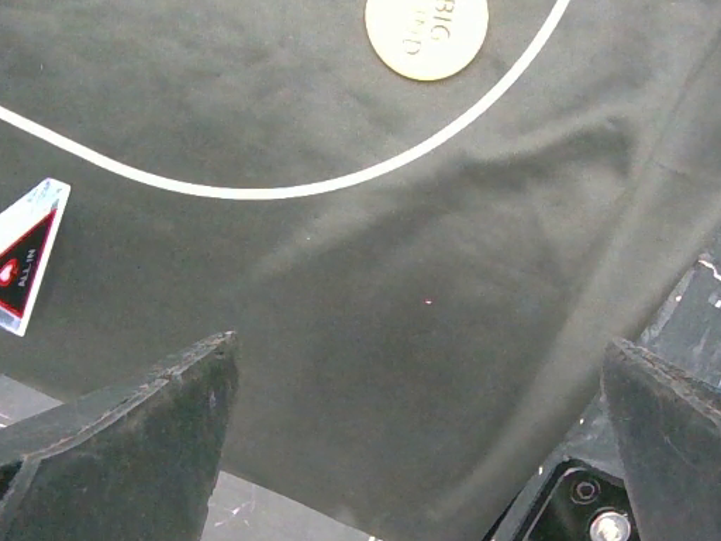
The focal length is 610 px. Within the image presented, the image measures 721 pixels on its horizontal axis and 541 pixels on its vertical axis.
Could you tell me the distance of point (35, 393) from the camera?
0.965ft

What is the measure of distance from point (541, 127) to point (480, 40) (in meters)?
0.045

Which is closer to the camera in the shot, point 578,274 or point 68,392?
point 578,274

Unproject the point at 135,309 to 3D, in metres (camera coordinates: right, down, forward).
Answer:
(-0.099, 0.017, 0.284)

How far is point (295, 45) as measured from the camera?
26.0 centimetres

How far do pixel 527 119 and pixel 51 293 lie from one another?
8.81 inches

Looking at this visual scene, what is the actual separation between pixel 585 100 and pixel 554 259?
2.79 inches

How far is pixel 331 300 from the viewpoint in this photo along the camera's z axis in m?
0.278

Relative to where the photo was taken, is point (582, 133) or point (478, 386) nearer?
point (582, 133)

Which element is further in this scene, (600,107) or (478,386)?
(478,386)

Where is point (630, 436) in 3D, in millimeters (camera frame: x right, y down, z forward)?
(57, 35, 123)

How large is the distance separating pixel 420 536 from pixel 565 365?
0.110m

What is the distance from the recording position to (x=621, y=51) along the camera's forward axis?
0.251m

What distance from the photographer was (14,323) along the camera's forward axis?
279mm

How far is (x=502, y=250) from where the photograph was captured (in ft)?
0.884

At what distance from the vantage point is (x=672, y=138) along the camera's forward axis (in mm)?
256

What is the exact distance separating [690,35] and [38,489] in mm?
280

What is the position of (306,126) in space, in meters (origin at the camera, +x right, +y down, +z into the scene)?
(-0.022, -0.062, 0.266)

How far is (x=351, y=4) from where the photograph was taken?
256 mm

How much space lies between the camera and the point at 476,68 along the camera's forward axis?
25.7cm

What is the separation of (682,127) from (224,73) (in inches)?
7.88
